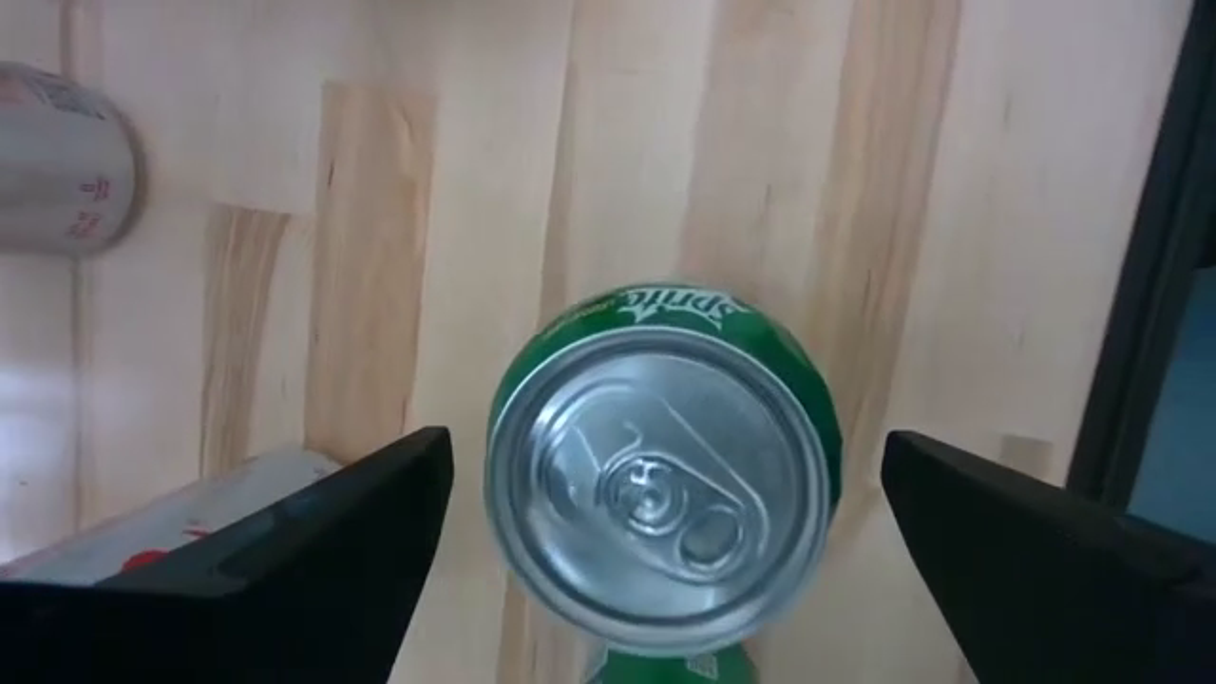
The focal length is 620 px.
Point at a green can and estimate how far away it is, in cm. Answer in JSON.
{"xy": [664, 466], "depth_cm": 9.5}
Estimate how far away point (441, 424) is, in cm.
22.9
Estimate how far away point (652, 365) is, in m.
0.095
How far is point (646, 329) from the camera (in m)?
0.095
